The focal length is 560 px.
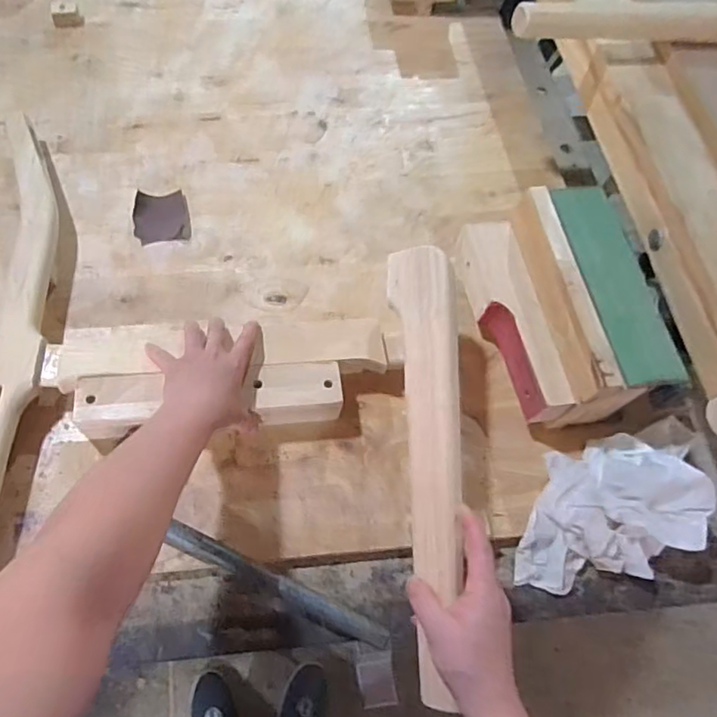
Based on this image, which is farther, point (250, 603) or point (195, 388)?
point (250, 603)

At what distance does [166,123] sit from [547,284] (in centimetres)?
58.4

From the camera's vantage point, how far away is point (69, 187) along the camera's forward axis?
0.741m

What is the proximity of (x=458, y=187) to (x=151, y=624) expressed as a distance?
68.5 cm

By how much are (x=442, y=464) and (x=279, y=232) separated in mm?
400

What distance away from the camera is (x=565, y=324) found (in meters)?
0.621

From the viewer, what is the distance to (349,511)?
23.97 inches

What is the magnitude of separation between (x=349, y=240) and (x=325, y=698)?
37.25 inches

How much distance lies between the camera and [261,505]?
59.7 cm

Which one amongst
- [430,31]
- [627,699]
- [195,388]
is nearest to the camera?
[195,388]

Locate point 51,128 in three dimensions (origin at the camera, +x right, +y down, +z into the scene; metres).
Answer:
(-0.456, -0.341, 0.777)

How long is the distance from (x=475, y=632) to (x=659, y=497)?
27.0 cm

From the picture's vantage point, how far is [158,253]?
2.340 feet

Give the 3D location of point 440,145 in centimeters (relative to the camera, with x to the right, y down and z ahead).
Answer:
(11.4, -31.3, 85.0)

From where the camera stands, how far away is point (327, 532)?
1.946 ft

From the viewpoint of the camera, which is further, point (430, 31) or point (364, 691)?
point (364, 691)

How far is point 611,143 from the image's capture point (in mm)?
728

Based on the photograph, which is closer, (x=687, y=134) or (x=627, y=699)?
(x=687, y=134)

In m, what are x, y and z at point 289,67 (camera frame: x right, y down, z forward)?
(-0.115, -0.462, 0.887)

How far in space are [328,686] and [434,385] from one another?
0.905 metres

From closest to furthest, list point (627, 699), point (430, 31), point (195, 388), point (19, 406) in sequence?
point (195, 388), point (19, 406), point (430, 31), point (627, 699)

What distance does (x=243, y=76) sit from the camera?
86.6 centimetres

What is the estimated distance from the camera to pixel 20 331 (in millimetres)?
581
